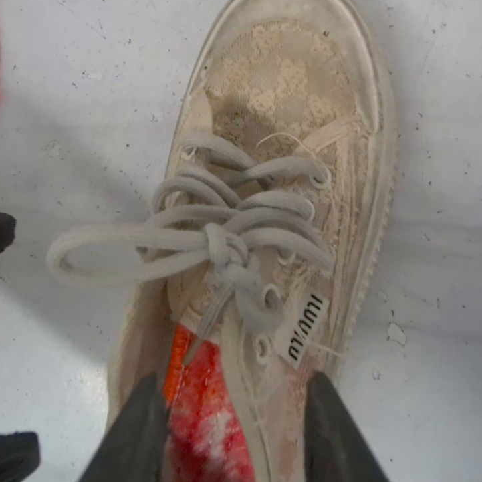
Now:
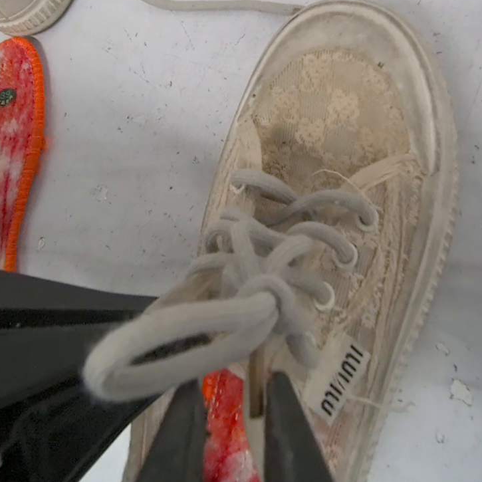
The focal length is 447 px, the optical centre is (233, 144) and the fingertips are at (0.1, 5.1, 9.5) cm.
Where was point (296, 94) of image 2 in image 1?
[246, 65]
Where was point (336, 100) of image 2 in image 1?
[285, 70]
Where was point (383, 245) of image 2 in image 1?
[337, 201]
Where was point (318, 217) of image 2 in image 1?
[274, 183]
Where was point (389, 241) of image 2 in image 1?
[342, 197]
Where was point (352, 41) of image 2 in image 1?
[298, 12]
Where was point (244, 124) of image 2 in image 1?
[197, 96]
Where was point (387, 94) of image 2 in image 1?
[333, 60]
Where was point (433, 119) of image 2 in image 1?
[374, 82]
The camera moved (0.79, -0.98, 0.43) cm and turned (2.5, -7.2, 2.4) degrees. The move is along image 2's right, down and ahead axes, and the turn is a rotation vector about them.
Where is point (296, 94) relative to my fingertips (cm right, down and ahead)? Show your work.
Same point in image 1: (246, 65)
Lens distortion: small, but non-square pixels can throw off triangulation
Estimated depth ≈ 19.6 cm
Right of the camera ≈ 2.8 cm
Down from the camera ≈ -2.0 cm
Offset = (right, down, depth) - fingertips = (2.8, -2.0, 19.6) - (0.1, 5.1, 9.5) = (2.7, -7.1, 10.1) cm
Between the fingers? no
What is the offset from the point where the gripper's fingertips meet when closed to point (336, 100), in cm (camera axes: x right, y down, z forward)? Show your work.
Same point in image 1: (285, 70)
Lens distortion: small, but non-square pixels can throw off triangulation
Estimated depth ≈ 18.8 cm
Right of the camera ≈ 4.4 cm
Down from the camera ≈ -1.7 cm
Offset = (right, down, depth) - fingertips = (4.4, -1.7, 18.8) - (0.1, 5.1, 9.5) = (4.3, -6.8, 9.3) cm
Between the fingers? no
